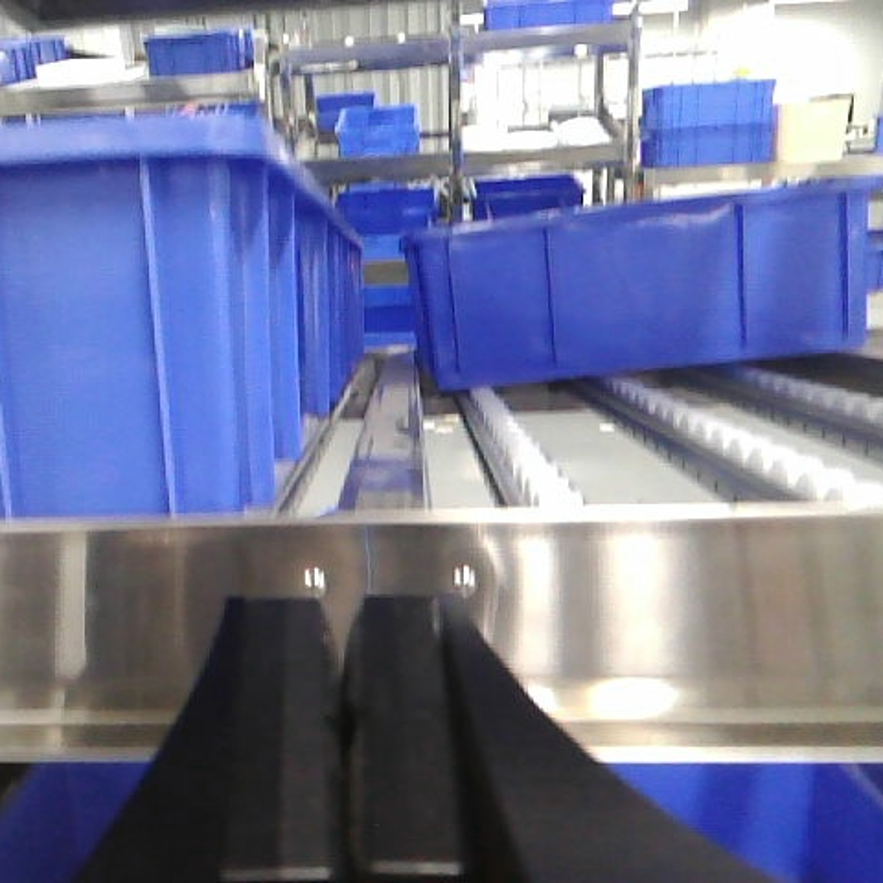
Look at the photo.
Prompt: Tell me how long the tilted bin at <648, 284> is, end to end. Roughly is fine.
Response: 46cm

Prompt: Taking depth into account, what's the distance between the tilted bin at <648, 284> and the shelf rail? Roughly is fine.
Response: 78cm

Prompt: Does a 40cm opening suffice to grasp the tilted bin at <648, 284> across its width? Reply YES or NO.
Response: YES

